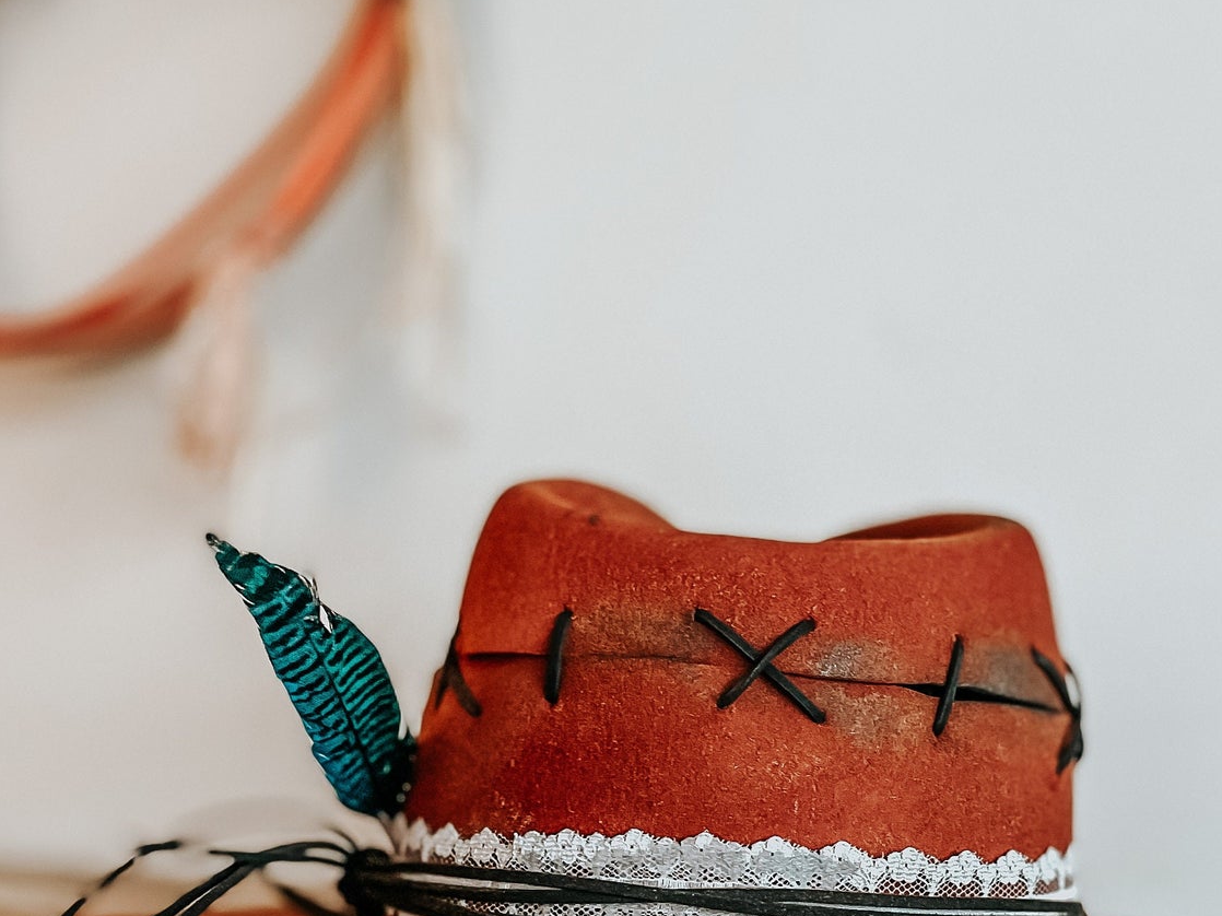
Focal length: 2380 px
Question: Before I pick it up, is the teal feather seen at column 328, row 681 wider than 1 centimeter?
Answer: yep

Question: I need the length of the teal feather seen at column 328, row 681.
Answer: The longest visible dimension of the teal feather seen at column 328, row 681 is 8 centimeters.

